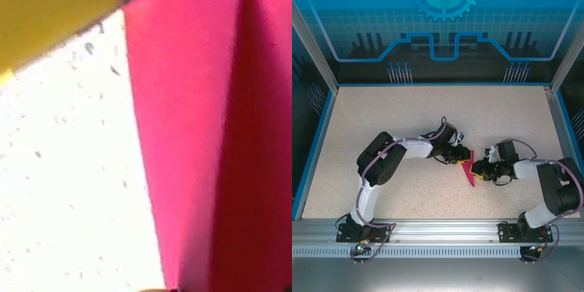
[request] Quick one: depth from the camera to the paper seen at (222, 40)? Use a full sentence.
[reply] The distance from the camera to the paper seen at (222, 40) is 9.0 centimeters.
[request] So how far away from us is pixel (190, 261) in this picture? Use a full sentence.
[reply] From the viewpoint of this photo, pixel (190, 261) is 11.6 centimeters away.
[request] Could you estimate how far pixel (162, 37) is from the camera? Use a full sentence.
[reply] The picture puts pixel (162, 37) at a depth of 10.6 centimeters.
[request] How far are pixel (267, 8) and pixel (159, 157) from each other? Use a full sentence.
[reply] The distance from pixel (267, 8) to pixel (159, 157) is 4.9 centimeters.
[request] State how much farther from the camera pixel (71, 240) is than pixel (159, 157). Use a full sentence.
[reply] Pixel (71, 240) is farther from the camera than pixel (159, 157) by 8.0 centimeters.
